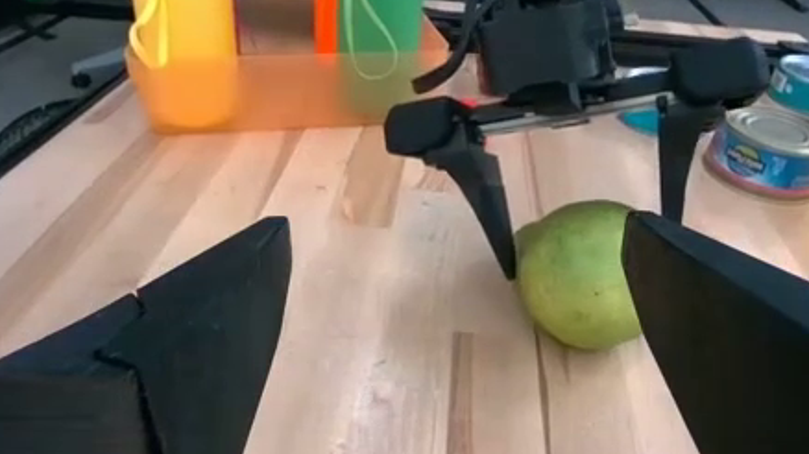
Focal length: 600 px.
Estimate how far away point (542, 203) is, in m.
0.426
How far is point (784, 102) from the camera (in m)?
0.595
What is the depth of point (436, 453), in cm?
25.8
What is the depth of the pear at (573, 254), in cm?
29.8
